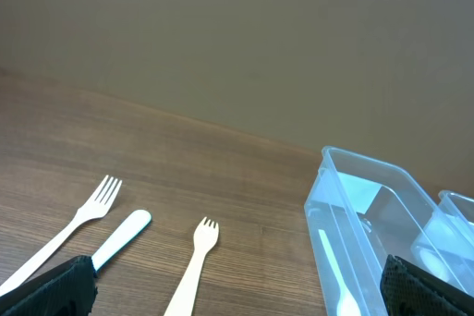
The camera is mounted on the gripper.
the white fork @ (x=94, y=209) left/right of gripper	left
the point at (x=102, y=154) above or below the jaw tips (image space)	above
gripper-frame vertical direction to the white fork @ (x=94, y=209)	down
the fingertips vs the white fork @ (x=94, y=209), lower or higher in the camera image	lower
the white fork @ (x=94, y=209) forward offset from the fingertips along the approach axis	203 millimetres
